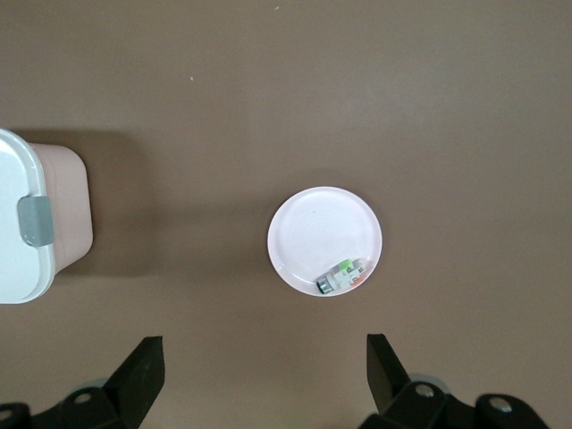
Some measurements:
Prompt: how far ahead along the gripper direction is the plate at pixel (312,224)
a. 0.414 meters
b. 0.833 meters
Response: a. 0.414 meters

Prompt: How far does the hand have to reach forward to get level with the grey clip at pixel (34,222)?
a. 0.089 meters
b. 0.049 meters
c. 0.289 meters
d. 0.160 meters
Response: c. 0.289 meters

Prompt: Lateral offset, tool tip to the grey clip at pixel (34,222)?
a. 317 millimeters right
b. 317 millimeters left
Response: b. 317 millimeters left

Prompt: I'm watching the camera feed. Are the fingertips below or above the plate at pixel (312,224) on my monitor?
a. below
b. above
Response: a. below

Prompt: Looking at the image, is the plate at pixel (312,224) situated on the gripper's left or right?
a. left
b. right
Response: b. right

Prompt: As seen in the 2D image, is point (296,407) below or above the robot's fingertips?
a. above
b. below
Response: b. below

